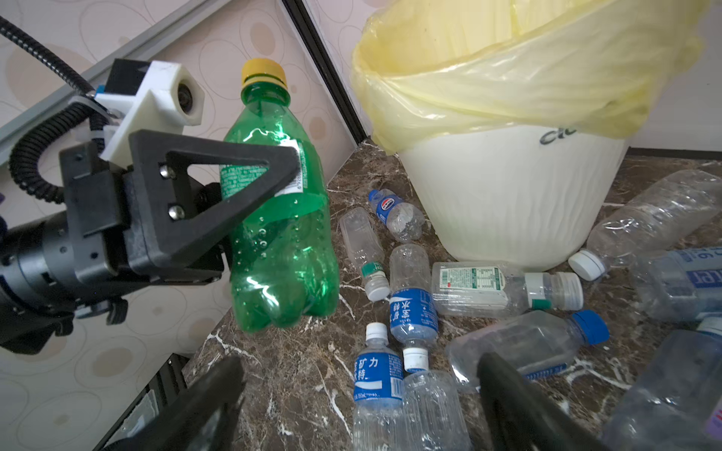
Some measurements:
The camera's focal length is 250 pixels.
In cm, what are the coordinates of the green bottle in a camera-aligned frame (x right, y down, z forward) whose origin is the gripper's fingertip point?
(-4.3, -5.3, 4.7)

